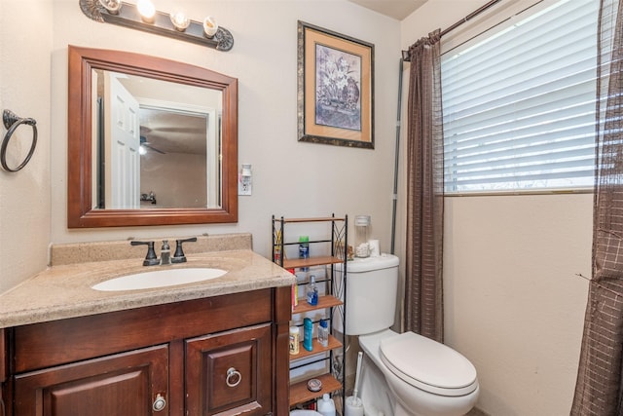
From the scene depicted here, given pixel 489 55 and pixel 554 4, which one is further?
pixel 489 55

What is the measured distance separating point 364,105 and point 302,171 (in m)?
0.62

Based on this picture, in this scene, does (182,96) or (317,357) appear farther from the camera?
(317,357)

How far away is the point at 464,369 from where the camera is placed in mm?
1156

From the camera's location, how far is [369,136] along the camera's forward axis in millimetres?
1773

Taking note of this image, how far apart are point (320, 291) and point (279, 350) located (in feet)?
2.25

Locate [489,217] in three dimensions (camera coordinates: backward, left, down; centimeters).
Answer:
(-140, -89, 5)

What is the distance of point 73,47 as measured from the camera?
3.58ft

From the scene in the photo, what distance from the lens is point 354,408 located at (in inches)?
56.6

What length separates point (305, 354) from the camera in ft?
4.35

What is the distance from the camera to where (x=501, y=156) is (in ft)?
4.48

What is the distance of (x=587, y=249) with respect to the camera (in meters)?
1.08

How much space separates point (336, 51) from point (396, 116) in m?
0.57

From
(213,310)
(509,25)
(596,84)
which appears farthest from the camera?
(509,25)

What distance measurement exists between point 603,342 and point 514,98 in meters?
1.03

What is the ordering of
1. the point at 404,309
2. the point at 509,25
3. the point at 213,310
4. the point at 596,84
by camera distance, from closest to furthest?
the point at 213,310 → the point at 596,84 → the point at 509,25 → the point at 404,309

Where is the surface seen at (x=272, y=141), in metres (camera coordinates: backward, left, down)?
(-1.47, 0.21, -0.35)

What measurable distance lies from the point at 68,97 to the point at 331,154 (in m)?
1.21

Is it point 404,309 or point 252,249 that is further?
point 404,309

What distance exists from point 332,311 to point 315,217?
53 cm

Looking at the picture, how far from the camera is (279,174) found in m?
1.49

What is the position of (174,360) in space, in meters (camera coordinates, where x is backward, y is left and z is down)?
(-0.79, 0.39, 0.43)

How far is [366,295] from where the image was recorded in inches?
59.5
